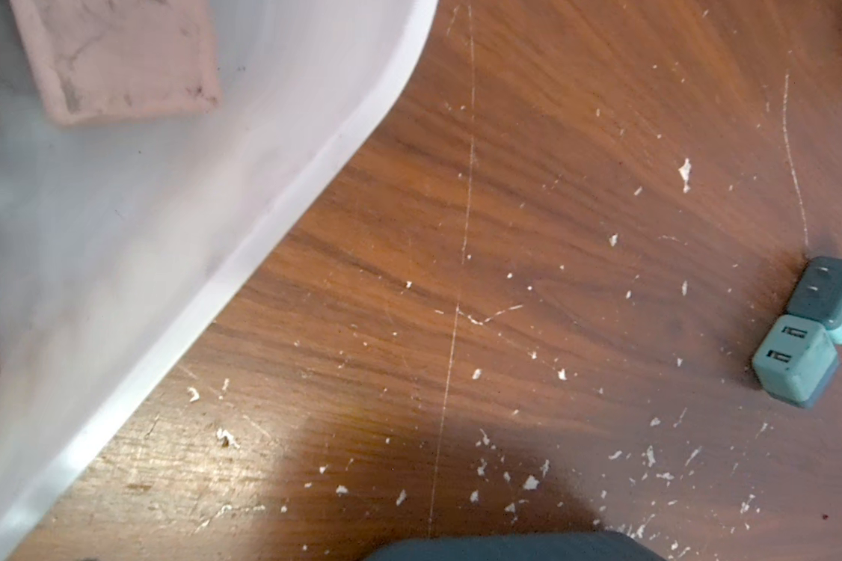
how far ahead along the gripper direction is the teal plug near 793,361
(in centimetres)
19.4
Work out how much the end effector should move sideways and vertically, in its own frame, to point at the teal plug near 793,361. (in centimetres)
27.8 to the right, then 9.8 down
